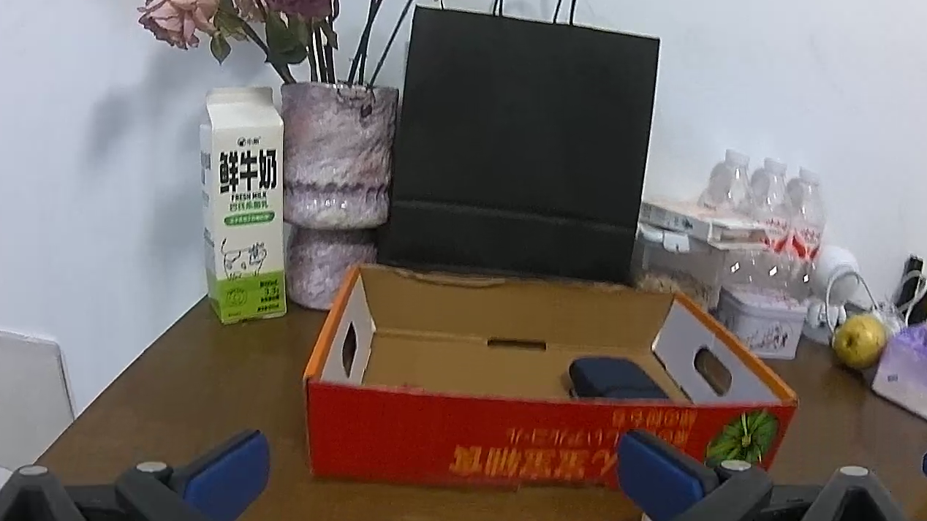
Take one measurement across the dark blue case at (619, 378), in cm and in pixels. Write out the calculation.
Physical size ≈ 7.0 cm
Edge pixels: (568, 377), (652, 379)
Apparent size = sqrt((652 - 568)^2 + (379 - 377)^2) = 84 px
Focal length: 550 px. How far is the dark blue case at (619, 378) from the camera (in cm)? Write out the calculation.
Depth = focal length * physical size / apparent size = 550 * 7.0 / 84 = 45.8 cm
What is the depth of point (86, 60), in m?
0.583
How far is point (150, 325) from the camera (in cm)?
71.5
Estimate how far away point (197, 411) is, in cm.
37.5
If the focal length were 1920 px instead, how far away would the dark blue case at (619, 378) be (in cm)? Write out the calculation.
Depth = focal length * physical size / apparent size = 1920 * 7.0 / 84 = 160.0 cm
